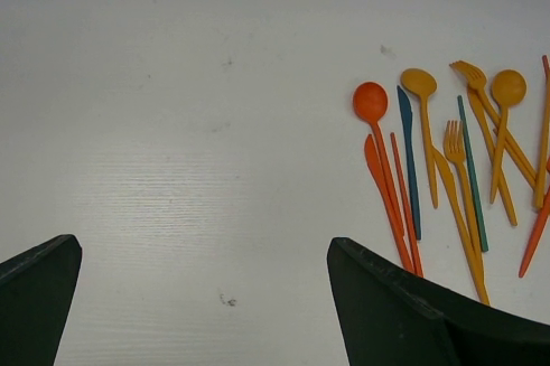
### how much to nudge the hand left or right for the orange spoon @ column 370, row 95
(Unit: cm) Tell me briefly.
Should be 17 cm to the right.

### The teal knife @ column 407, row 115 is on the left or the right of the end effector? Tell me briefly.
Right, judging by the image.

